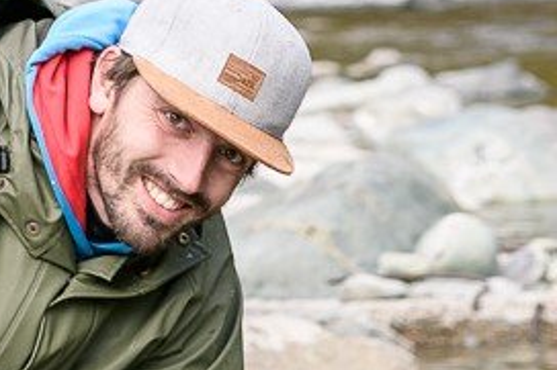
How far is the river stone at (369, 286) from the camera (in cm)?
1003.9
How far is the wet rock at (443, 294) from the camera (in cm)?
1004.7
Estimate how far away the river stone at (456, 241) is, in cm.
1054.7
